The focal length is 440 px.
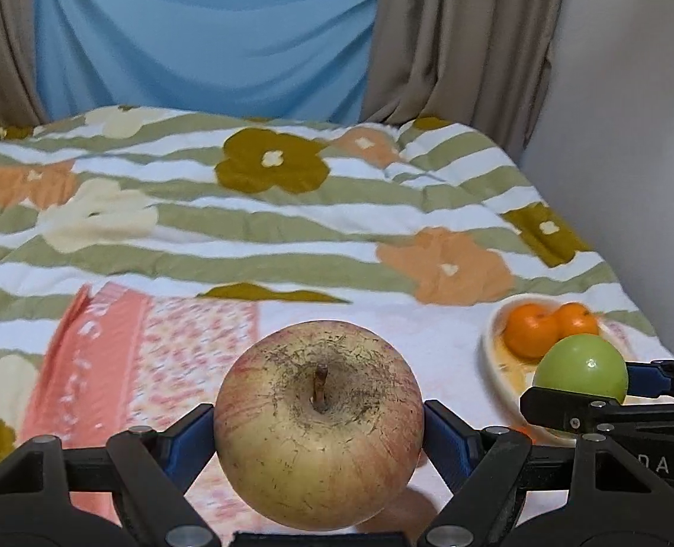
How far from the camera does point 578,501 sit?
0.061 m

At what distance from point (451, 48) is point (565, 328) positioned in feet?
3.466

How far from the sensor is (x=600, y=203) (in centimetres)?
117.1

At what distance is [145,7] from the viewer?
1.158 metres

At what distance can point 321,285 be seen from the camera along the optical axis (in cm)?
75.6

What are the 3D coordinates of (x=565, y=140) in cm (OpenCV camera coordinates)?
(76.7, -46.0, 130.3)

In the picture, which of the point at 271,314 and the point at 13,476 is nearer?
the point at 13,476

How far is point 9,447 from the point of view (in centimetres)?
43.2

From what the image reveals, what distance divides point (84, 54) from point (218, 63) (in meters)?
0.473

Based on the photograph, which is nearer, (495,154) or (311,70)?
(495,154)

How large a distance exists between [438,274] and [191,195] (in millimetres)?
530

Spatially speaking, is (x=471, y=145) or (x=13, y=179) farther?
(x=471, y=145)

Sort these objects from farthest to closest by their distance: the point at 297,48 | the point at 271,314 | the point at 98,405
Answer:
the point at 297,48, the point at 271,314, the point at 98,405

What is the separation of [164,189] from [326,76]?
2.737ft

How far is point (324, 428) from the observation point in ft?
0.396

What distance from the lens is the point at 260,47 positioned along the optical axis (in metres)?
1.342

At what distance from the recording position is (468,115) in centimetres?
139.1

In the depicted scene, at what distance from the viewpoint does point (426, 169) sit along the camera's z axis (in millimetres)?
1224

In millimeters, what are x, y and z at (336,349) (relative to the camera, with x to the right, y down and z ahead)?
(0, 24, 140)

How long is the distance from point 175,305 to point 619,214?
121.8cm

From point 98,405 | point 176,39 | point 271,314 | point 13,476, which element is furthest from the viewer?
point 176,39

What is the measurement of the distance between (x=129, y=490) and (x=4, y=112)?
158.6cm

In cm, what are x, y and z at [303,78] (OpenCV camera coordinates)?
(-11.1, -68.6, 144.2)
